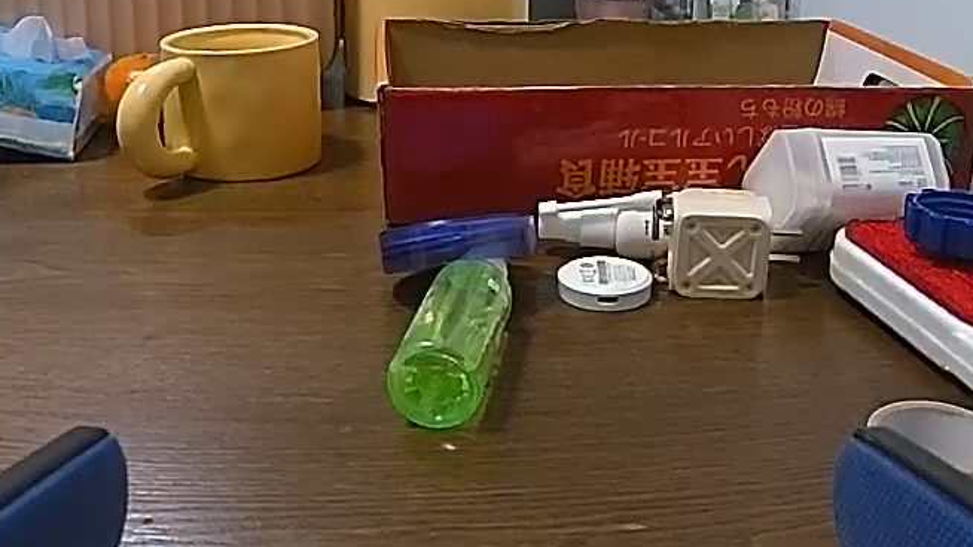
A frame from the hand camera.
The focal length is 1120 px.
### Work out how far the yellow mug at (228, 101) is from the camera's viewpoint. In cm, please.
Approx. 61.5 cm.

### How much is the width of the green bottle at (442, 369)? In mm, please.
Approx. 31 mm.

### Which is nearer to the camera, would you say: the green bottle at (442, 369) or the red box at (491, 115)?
The green bottle.

